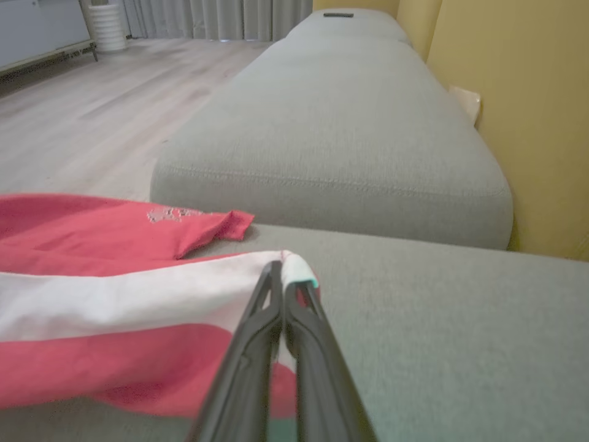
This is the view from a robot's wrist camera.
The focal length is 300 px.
Operator: what is distance of the point at (x=188, y=150) to the camera
Robot: roughly 18.4 inches
Operator: Next, the distance between the point at (x=87, y=24) and the point at (x=435, y=177).
Robot: roughly 120.4 inches
Operator: Depth to the point at (x=87, y=24), please.
Robot: roughly 93.3 inches
